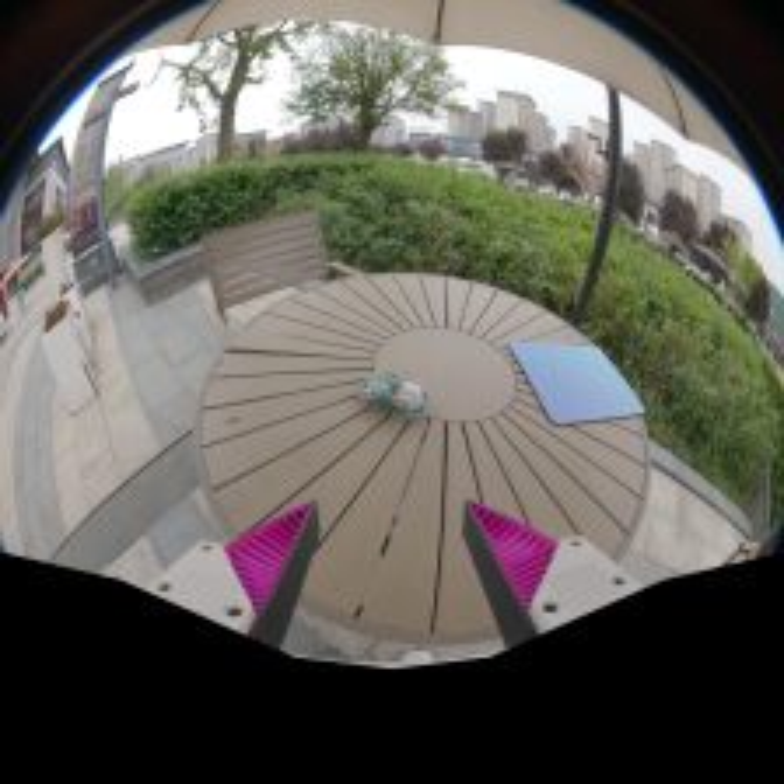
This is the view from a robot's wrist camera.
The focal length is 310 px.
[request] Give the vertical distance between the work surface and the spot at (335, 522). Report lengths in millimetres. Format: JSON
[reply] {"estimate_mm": 0}
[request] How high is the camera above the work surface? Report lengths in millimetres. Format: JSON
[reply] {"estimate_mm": 315}
